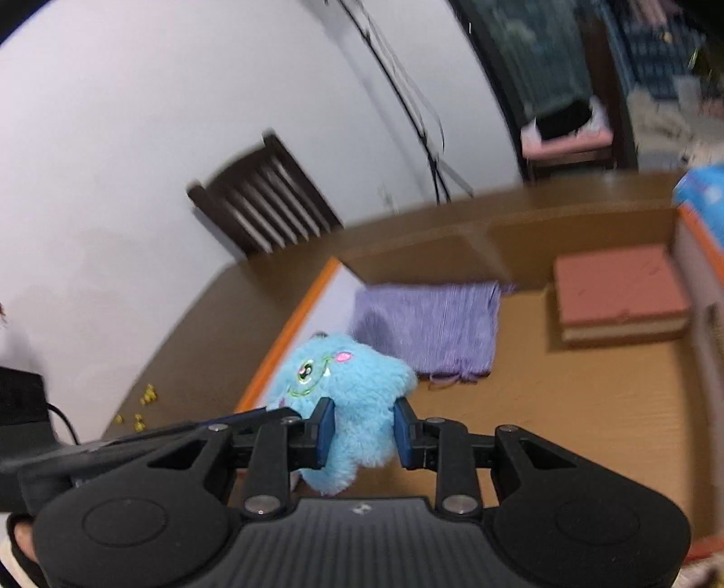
Along the viewing direction, how far away is the fluffy blue plush monster seen at 343,398 in mm? Just the number. 145
Where along the depth axis is the open cardboard box seen at 588,407, counting from the camera in mm? Just the number. 176
Which is farther away in this picture, the spot at pixel 422,122 or the spot at pixel 444,471? spot at pixel 422,122
Estimate the distance between the camera and the spot at pixel 123,220. I need it in mm. Just the number. 609
nearer the camera? the spot at pixel 337,194 or the spot at pixel 165,157 spot at pixel 165,157
need distance the fluffy blue plush monster seen at 343,398 to the open cardboard box seen at 588,407
I need it in mm. Just the number. 157
Find the distance between the spot at pixel 421,241 and the camera. I need it in mm. Just the number. 280
